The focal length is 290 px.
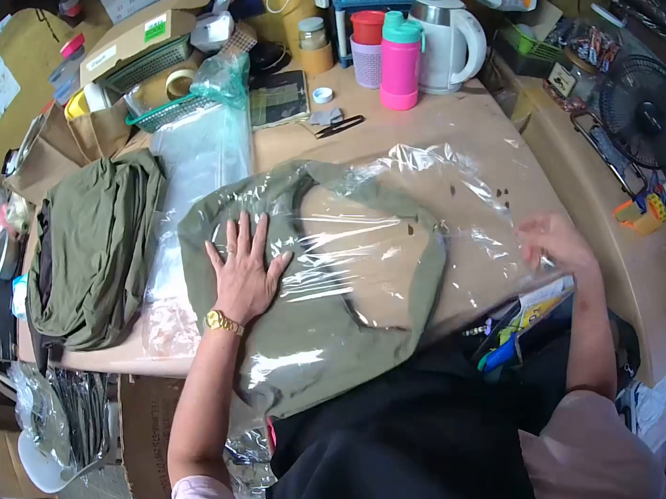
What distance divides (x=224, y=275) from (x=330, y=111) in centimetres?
37.0

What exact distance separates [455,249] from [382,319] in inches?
5.90

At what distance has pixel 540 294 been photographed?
1.303 feet

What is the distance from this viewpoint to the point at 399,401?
35.5 centimetres

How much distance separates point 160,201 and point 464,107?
0.64 meters

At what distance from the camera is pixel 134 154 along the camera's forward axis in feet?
1.65

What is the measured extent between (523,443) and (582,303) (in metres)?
0.21

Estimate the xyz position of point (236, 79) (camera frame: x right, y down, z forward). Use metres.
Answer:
(-0.207, -0.346, 0.497)

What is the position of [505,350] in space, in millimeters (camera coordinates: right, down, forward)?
(292, 175, 407)

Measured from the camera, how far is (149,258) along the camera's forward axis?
16.62 inches

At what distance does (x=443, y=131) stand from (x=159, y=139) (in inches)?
24.99

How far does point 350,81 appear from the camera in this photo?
0.59 meters

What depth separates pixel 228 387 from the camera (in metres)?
0.33

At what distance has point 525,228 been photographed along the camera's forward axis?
1.120 feet

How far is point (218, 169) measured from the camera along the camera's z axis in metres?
0.50

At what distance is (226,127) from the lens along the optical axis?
53.8 centimetres

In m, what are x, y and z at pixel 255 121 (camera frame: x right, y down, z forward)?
(-0.163, -0.262, 0.538)
